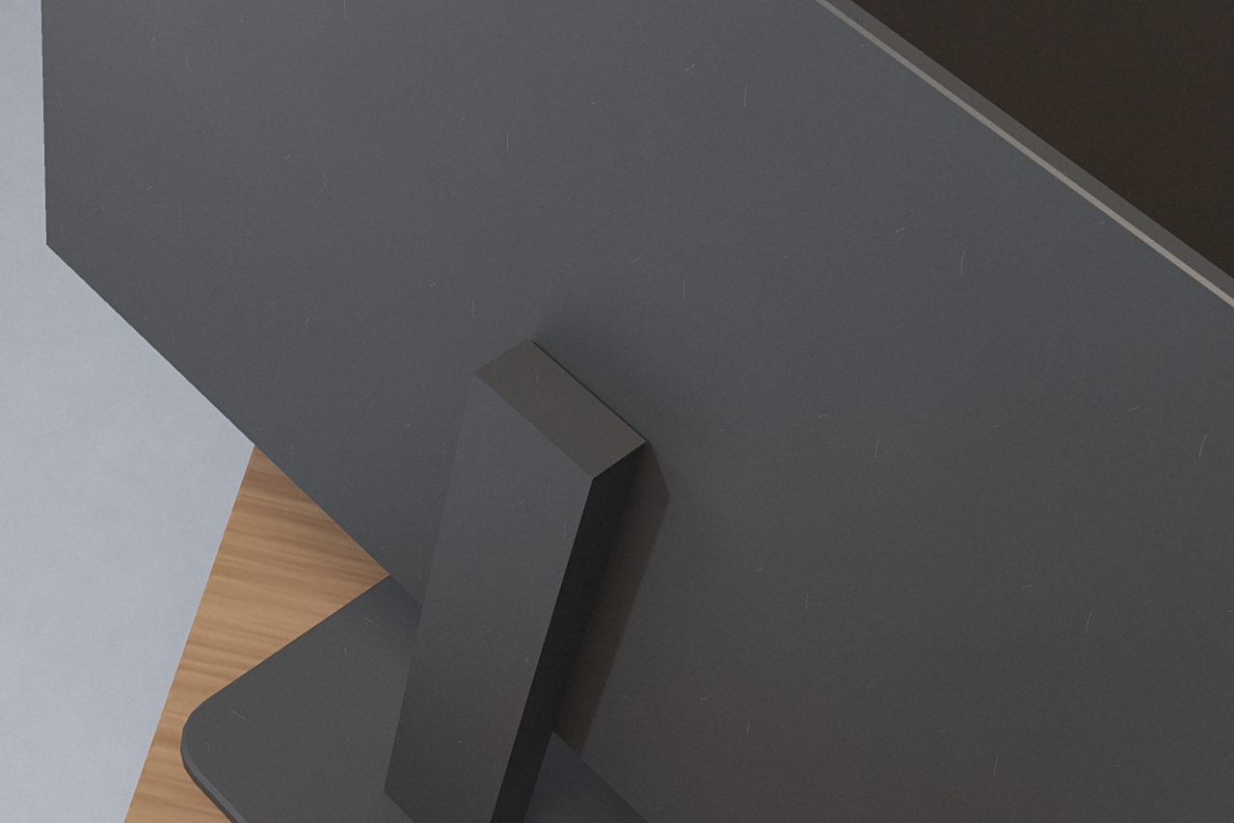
Input: nearer the camera? the point at (983, 2) or the point at (187, 646)
Output: the point at (187, 646)
Input: closest to cam between the point at (759, 94) and the point at (64, 199)?
Output: the point at (759, 94)
Input: distance camera the point at (253, 314)
[inches]
Output: 31.5 inches
Input: Depth of the point at (969, 687) from the viewer (inches)?
Output: 23.7 inches
